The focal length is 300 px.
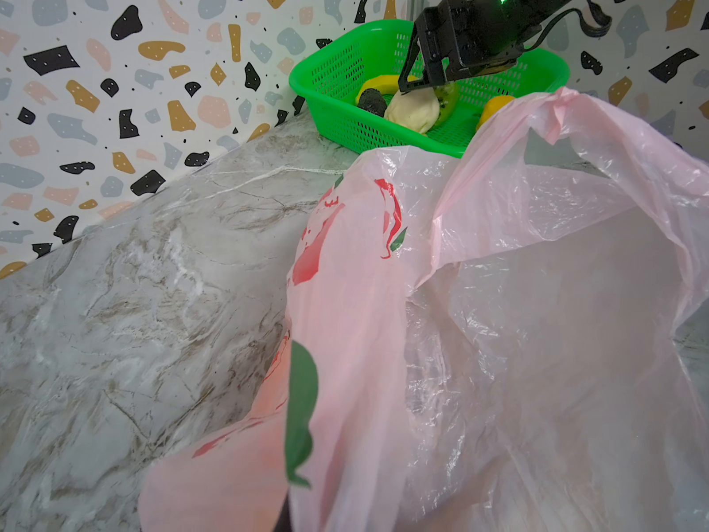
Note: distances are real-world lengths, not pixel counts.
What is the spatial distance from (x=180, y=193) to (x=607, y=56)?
28.44 inches

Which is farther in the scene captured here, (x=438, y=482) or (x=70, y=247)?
(x=70, y=247)

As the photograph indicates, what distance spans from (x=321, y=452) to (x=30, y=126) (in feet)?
1.874

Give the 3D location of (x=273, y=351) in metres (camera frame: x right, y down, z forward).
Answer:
(-0.095, 0.093, 0.334)

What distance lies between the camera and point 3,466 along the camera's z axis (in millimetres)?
273

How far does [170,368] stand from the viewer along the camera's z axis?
0.326m

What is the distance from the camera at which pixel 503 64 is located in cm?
35.5

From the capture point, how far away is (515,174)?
21.3 centimetres

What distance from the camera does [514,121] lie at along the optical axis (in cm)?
18.5

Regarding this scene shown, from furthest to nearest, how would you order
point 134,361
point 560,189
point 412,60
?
point 412,60 > point 134,361 > point 560,189

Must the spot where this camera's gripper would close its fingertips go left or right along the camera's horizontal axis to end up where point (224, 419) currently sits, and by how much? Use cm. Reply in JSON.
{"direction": "left", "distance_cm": 12.8}

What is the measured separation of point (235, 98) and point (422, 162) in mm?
481

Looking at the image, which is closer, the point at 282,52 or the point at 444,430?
the point at 444,430

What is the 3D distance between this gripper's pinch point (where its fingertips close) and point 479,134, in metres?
0.186

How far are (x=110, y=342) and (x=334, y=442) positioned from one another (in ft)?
1.318

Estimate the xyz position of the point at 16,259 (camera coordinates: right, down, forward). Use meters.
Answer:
(-0.544, -0.011, 0.429)

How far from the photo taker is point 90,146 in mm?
429

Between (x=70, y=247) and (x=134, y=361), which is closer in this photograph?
(x=134, y=361)

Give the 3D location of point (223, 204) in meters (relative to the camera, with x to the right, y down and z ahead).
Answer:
(-0.215, -0.092, 0.470)

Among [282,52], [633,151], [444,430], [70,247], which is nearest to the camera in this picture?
[633,151]

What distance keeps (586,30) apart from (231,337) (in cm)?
69.5

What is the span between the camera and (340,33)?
0.623 m

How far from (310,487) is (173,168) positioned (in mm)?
607

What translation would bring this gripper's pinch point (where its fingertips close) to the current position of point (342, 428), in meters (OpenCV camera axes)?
(0.005, -0.007, -0.003)

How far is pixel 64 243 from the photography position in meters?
0.464

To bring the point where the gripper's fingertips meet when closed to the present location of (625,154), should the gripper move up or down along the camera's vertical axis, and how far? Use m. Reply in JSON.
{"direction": "up", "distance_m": 0.111}

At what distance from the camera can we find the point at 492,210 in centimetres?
22.6
